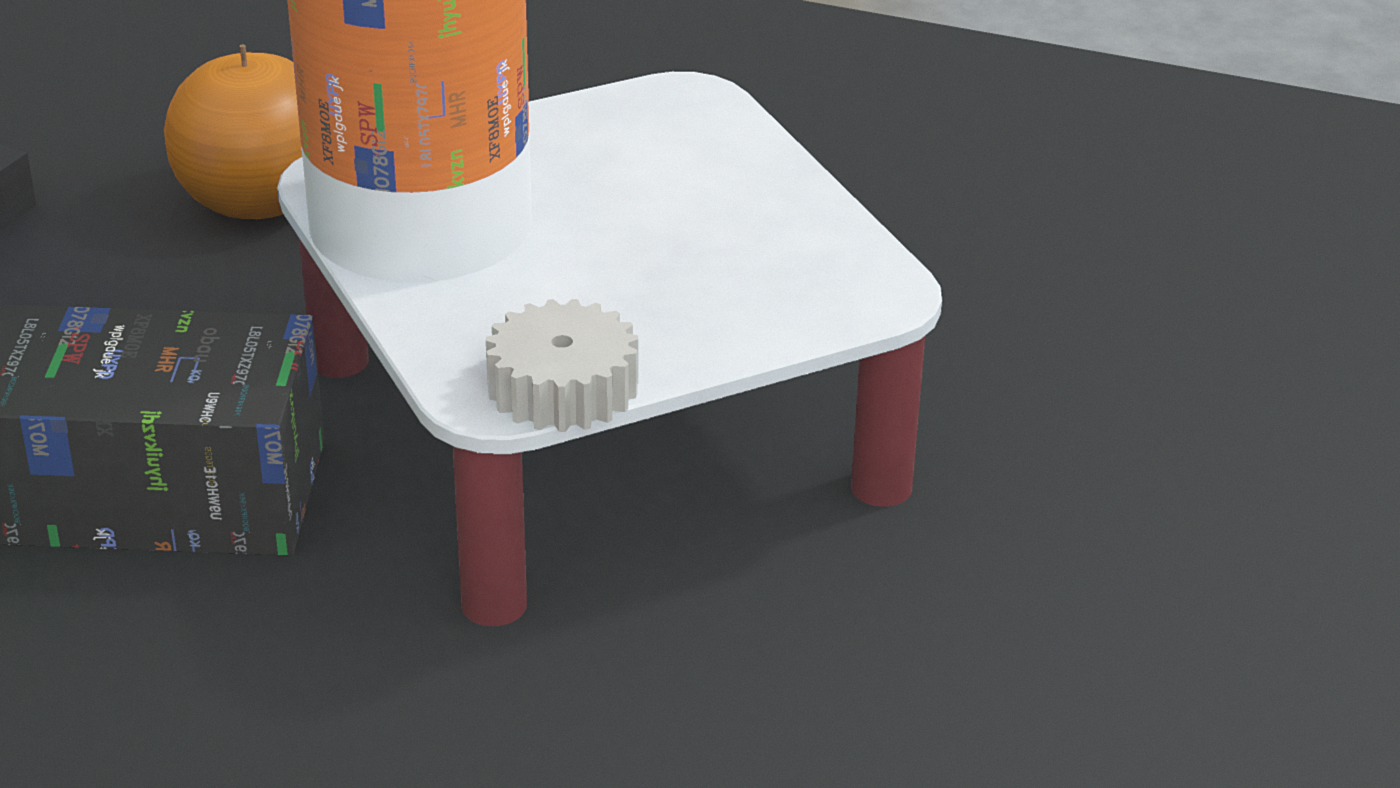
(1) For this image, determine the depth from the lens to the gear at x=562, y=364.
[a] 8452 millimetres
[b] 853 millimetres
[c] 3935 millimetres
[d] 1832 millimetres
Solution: b
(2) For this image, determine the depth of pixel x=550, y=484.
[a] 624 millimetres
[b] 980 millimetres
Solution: b
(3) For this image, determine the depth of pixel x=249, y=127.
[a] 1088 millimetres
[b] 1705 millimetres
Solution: a
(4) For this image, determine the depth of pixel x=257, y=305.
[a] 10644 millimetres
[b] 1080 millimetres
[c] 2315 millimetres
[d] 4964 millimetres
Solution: b
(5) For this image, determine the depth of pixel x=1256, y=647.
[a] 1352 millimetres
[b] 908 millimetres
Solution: b
